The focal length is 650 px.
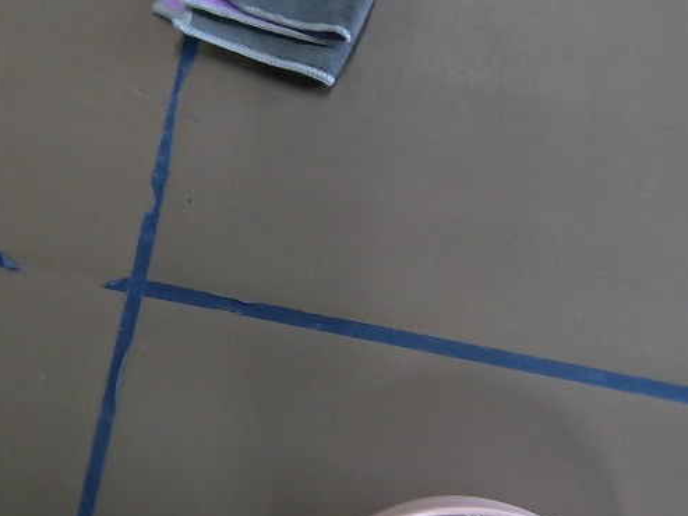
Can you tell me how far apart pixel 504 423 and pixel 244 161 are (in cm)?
22.2

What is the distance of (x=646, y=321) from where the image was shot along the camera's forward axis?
377 mm

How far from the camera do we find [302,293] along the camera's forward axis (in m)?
0.393

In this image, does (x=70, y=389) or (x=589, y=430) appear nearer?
(x=589, y=430)

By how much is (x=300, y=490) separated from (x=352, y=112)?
0.230m

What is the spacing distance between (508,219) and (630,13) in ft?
0.482

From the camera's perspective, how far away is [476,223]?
386 mm

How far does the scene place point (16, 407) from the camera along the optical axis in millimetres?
405

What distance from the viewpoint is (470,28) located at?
1.278ft

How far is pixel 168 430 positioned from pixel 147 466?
0.082ft

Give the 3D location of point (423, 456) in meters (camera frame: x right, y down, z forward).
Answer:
(0.047, 0.118, 0.384)

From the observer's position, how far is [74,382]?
40.3 cm

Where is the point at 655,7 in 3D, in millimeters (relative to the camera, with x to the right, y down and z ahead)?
(190, -153, 381)

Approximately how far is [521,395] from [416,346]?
68 millimetres

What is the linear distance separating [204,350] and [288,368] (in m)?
0.052

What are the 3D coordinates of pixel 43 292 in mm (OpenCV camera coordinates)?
(-184, 21, 405)

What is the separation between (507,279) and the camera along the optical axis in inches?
15.11

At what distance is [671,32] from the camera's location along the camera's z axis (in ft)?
1.247

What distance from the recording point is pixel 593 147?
1.253ft
